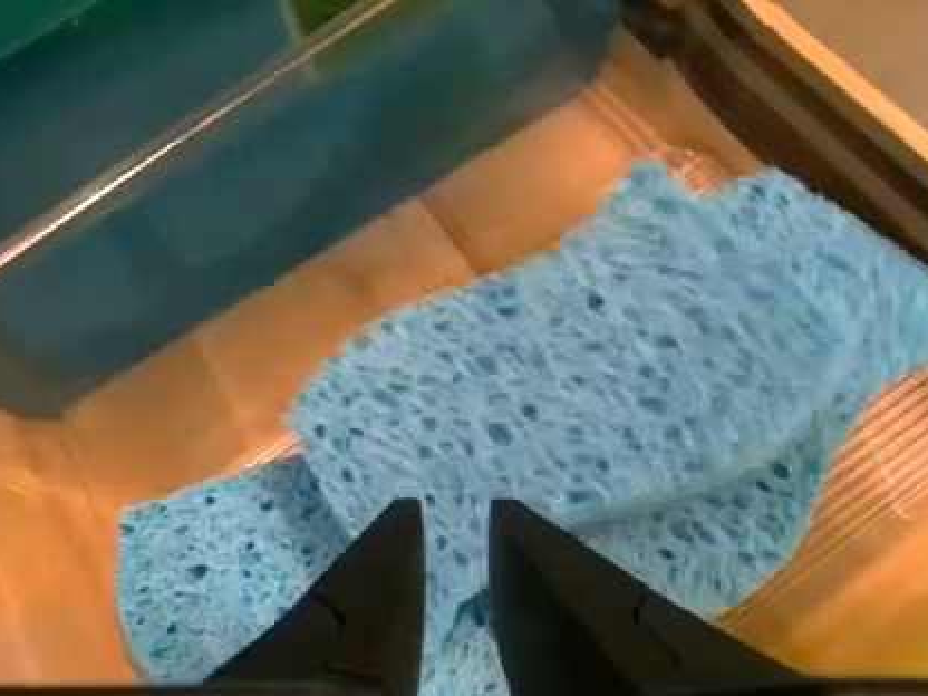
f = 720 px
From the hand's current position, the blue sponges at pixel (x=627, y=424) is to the right.
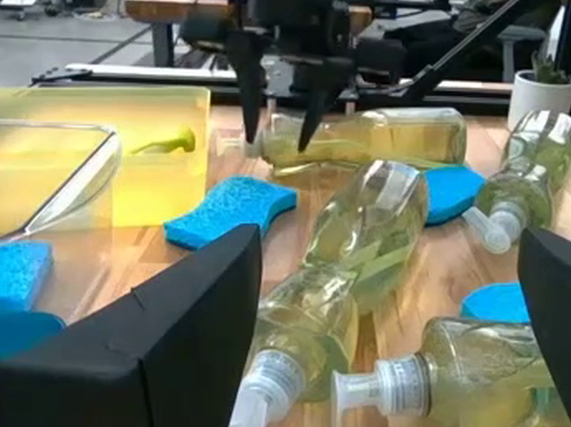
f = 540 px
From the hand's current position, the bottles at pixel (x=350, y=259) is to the left.
